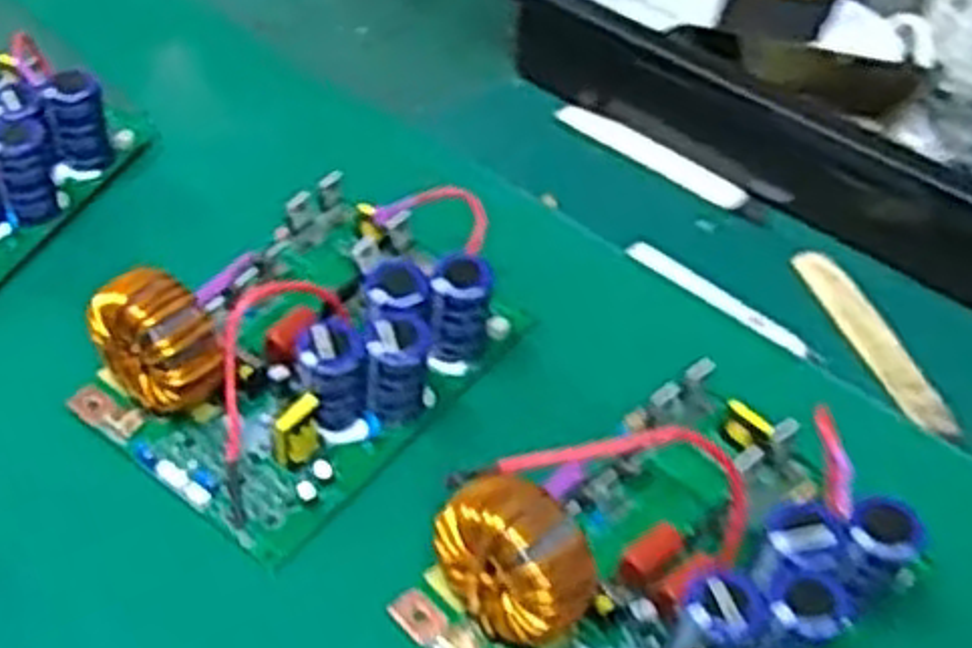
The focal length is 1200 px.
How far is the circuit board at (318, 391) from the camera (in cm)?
56.4
